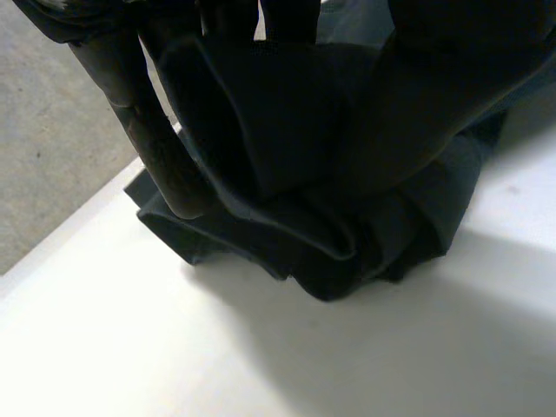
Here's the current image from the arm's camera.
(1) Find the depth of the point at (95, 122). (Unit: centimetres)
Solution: 56.6 cm.
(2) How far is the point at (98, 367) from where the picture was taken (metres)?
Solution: 0.177 m.
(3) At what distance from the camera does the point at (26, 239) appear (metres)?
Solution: 0.547 m.
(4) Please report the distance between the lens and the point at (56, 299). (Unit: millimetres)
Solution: 292 mm.
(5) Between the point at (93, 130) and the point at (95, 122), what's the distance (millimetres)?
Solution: 13 mm.
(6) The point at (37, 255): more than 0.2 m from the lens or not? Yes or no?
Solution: Yes.
